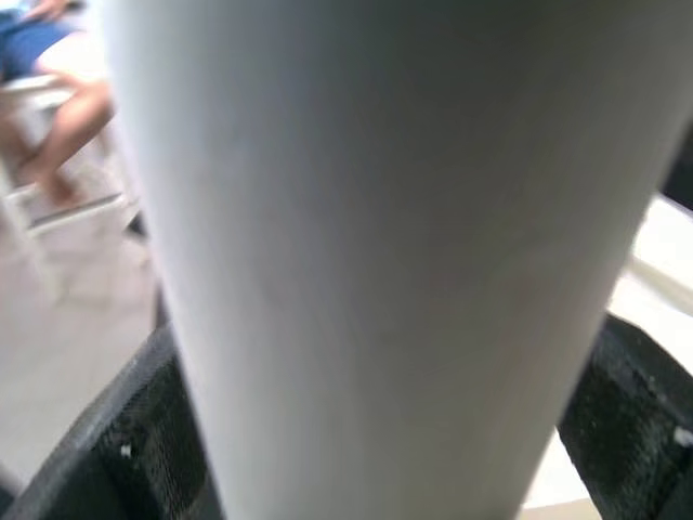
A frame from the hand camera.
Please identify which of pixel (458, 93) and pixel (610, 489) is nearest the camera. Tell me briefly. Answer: Of pixel (458, 93) and pixel (610, 489), the camera is closer to pixel (458, 93).
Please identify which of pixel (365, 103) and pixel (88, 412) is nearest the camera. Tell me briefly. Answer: Of pixel (365, 103) and pixel (88, 412), the camera is closer to pixel (365, 103).
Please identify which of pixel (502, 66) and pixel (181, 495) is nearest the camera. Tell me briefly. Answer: Of pixel (502, 66) and pixel (181, 495), the camera is closer to pixel (502, 66).
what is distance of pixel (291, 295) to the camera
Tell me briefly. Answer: Looking through the camera, pixel (291, 295) is about 5.1 cm away.
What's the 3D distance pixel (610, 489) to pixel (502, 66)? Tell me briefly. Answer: As the crow flies, pixel (610, 489) to pixel (502, 66) is 6.6 cm.
